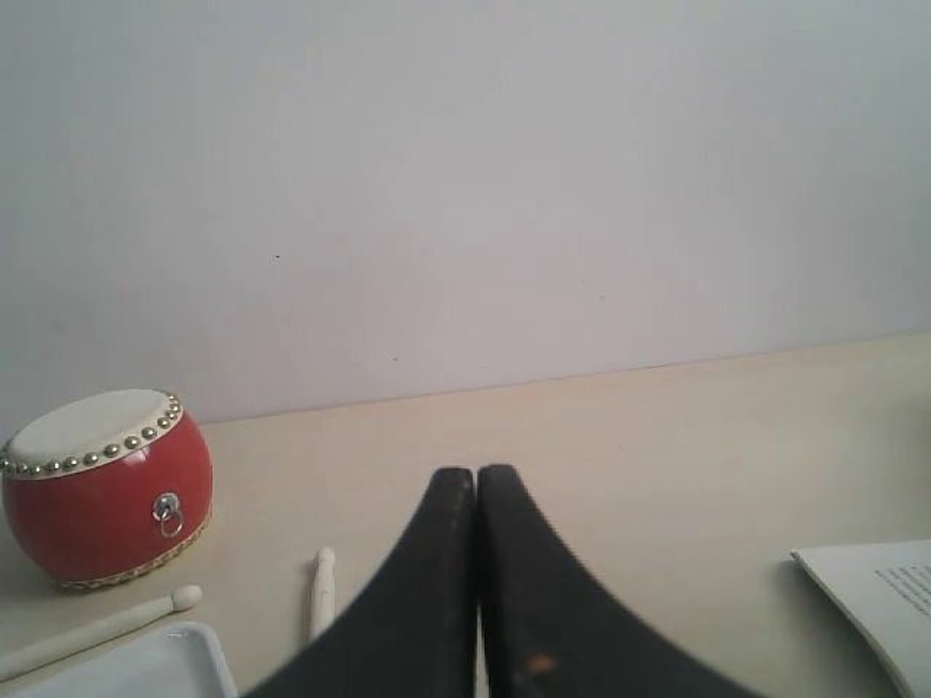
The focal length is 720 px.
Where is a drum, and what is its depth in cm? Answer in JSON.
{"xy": [106, 487], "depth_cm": 47.5}
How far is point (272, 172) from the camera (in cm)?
63.3
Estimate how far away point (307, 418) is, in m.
0.707
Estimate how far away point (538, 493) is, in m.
0.525
